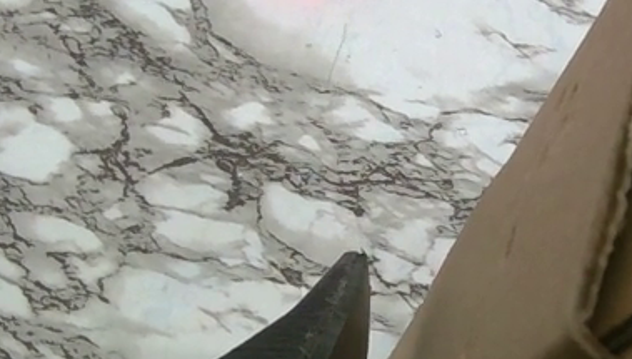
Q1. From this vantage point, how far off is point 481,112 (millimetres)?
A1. 280 mm

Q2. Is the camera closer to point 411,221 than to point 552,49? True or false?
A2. True

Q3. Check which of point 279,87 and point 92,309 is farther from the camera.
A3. Point 279,87

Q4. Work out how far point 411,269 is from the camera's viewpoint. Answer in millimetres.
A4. 239 mm

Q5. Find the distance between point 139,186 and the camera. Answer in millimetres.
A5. 243 mm

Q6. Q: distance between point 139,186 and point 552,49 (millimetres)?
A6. 181 mm

